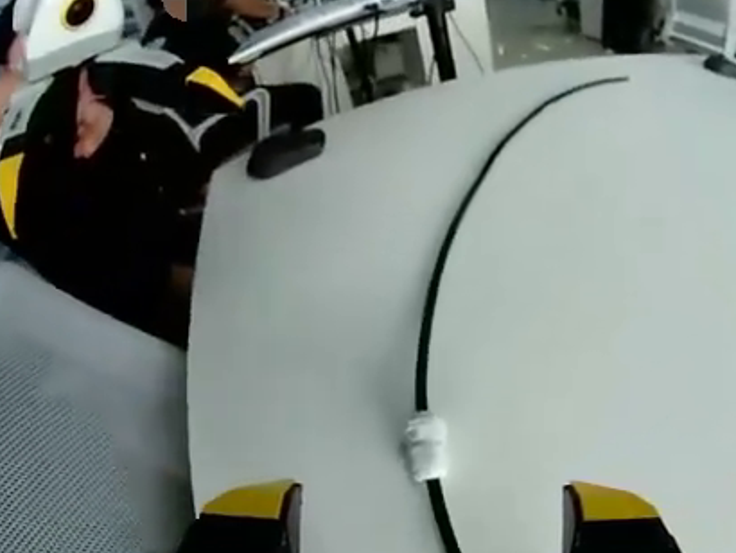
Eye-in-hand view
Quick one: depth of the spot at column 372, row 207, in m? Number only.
0.322
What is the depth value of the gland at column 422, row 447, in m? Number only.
0.155
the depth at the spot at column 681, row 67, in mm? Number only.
449
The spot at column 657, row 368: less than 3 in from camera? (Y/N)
N
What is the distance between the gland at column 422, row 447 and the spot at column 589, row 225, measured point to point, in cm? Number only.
20.0
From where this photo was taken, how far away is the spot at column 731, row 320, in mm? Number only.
155
